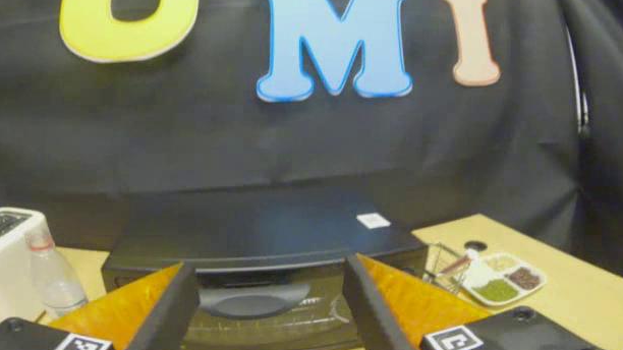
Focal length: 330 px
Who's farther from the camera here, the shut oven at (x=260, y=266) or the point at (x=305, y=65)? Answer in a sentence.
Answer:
Of the shut oven at (x=260, y=266) and the point at (x=305, y=65), the one farther from the camera is the point at (x=305, y=65).
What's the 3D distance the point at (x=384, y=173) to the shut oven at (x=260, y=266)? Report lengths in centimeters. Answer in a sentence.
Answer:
A straight line from the point at (x=384, y=173) to the shut oven at (x=260, y=266) would be 49.3 centimeters long.
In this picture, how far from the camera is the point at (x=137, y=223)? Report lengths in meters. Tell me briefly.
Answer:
The depth of the point at (x=137, y=223) is 0.372 meters.
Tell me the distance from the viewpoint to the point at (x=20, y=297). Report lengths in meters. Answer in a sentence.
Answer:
The point at (x=20, y=297) has a depth from the camera of 0.311 meters.
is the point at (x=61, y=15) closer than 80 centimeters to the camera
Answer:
yes
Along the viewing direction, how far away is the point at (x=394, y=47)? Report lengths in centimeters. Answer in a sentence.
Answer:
From the lens, the point at (x=394, y=47) is about 67.4 centimeters away.
